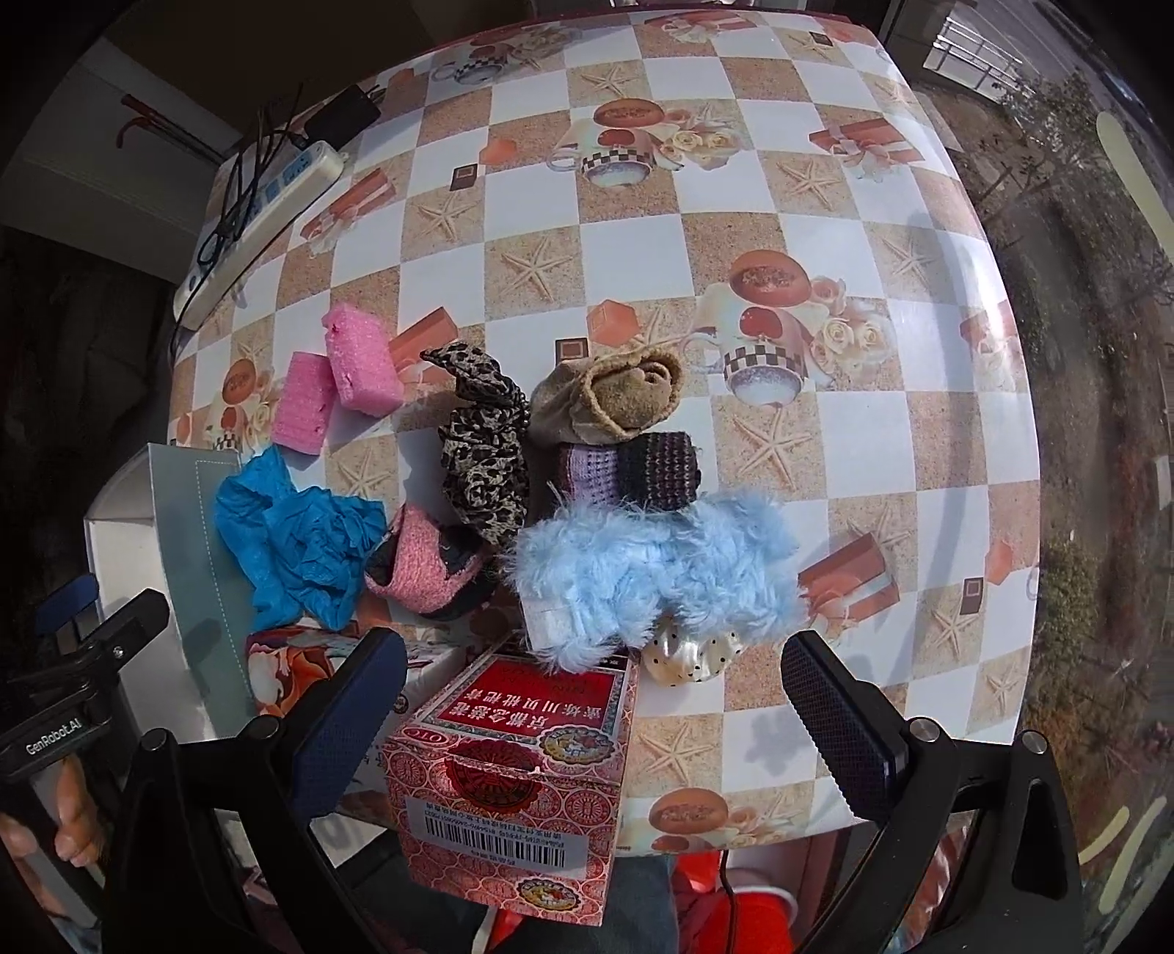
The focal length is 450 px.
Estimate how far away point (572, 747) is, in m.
0.130
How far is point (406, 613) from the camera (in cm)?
27.8
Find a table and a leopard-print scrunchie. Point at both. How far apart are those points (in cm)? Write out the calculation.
Table: pixel (844, 456), depth ≈ 23.8 cm
Leopard-print scrunchie: pixel (484, 439), depth ≈ 21.6 cm
Offset in the image plane ≈ 20.2 cm
Depth offset = 23.8 - 21.6 = 2.2 cm
Straight-line distance = sqrt(offset in the image plane^2 + depth offset^2) = sqrt(20.2^2 + 2.2^2) = 20.3 cm
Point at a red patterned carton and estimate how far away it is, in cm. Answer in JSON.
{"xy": [513, 763], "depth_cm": 11.9}
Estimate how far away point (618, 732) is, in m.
0.143
